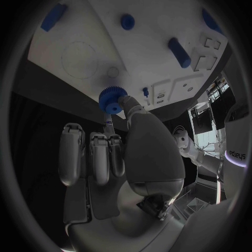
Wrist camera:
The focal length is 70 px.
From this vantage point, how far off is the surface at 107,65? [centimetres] I'd say 10.4 cm.
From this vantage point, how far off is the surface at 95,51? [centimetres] I'd say 7.6 cm.
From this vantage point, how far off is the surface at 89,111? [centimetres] I'd say 24.1 cm.
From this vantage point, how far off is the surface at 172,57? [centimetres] I'd say 8.3 cm.
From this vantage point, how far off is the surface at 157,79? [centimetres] I'd say 14.9 cm.
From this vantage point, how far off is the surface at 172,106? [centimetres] I'd say 32.9 cm.
